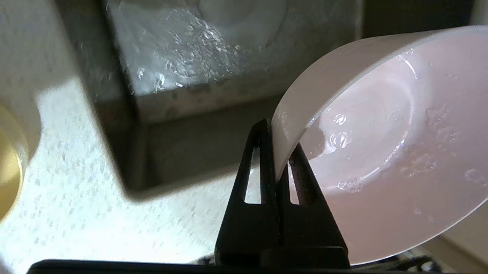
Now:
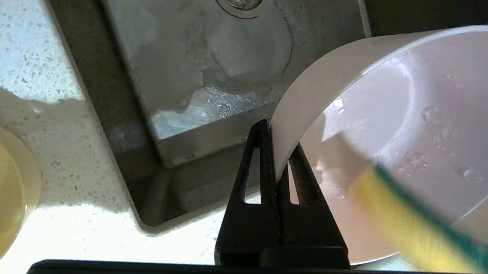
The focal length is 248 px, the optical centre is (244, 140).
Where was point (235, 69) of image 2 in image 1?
[222, 32]
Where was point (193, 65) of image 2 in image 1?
[179, 21]
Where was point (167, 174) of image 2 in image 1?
[142, 130]
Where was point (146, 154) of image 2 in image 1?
[124, 111]
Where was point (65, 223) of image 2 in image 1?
[52, 182]
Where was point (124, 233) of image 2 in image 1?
[109, 194]
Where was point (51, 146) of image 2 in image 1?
[37, 108]
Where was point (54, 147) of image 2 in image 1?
[41, 110]
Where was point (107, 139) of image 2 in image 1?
[97, 107]
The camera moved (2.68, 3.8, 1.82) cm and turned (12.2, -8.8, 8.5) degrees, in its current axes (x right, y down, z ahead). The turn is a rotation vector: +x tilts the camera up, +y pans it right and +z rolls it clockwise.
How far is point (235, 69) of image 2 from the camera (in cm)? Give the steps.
In image 1: (222, 32)
Lens distortion: small
Corrected for the turn = (222, 32) rotated by (-12.2, 8.8, -8.5) degrees = (249, 92)
Shift in y = 92 - 69 = 23 px
Pixels from centre = 92 - 140 = -48 px
Depth = (focal length * move down - pixels from centre * move ahead) / shift = (248 * 3.8 - (-48) * 1.82) / 23 = (942.4 - (-87.36)) / 23 = 1029.76 / 23 = 44.8 cm
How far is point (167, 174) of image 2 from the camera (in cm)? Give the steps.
In image 1: (142, 130)
Lens distortion: small
Corrected for the turn = (142, 130) rotated by (-12.2, 8.8, -8.5) degrees = (186, 194)
Shift in y = 194 - 174 = 20 px
Pixels from centre = 194 - 140 = 54 px
Depth = (focal length * move down - pixels from centre * move ahead) / shift = (248 * 3.8 - 54 * 1.82) / 20 = (942.4 - 98.28) / 20 = 844.12 / 20 = 42.2 cm
